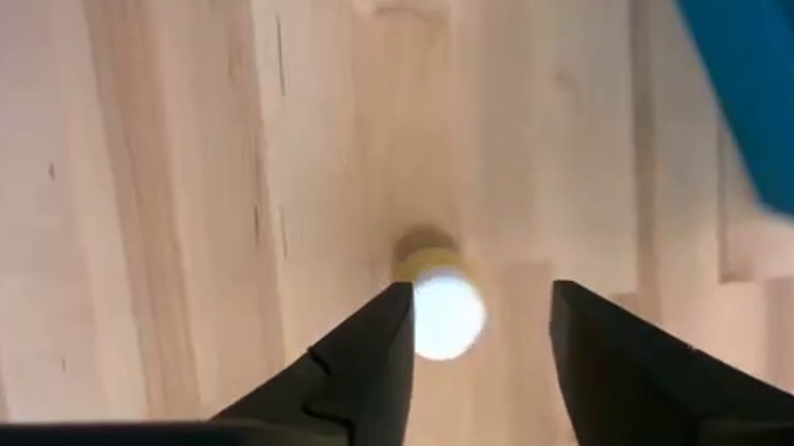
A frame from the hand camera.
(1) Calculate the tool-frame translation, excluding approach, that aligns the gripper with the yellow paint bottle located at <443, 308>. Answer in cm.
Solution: left by 1.0 / down by 3.2
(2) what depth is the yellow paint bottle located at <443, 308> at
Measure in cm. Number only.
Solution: 17.3
